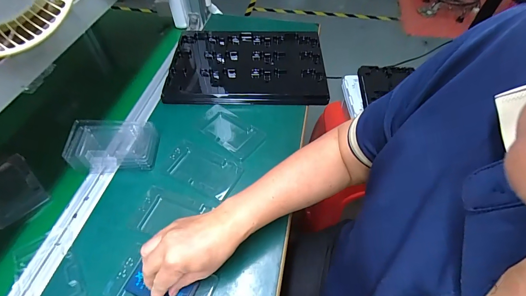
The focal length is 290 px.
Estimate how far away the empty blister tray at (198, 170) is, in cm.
48.2
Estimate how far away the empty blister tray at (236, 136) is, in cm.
53.3
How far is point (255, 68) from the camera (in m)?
0.622
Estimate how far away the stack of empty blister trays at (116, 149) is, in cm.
48.4
